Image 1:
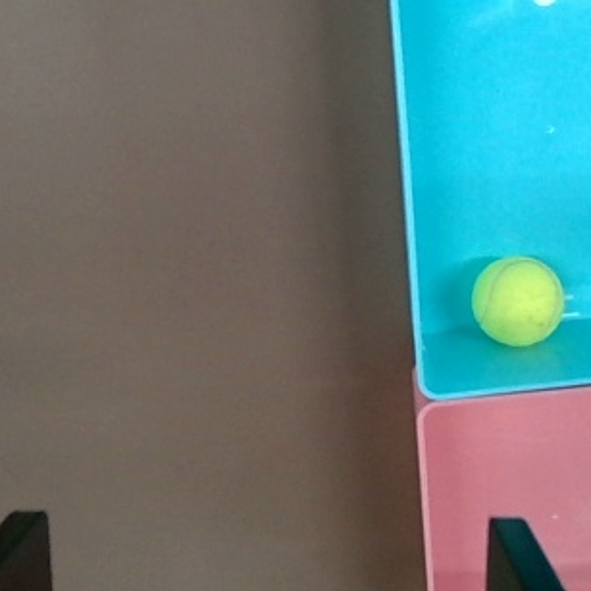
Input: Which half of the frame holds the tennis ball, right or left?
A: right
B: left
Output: A: right
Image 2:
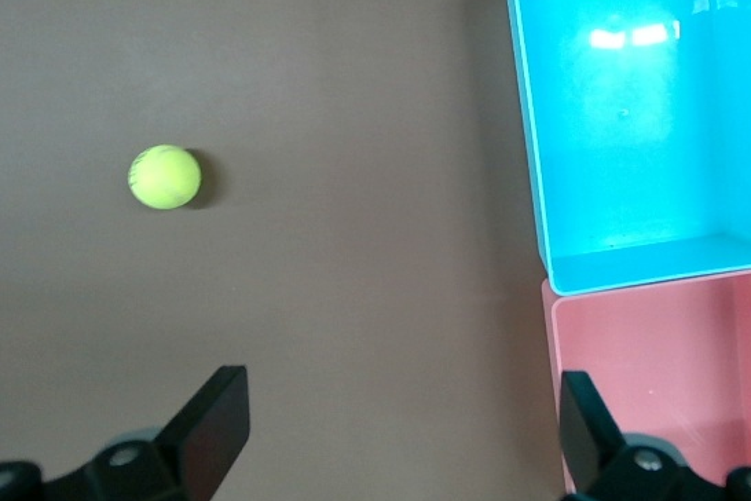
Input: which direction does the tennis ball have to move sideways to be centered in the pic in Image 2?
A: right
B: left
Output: A: right
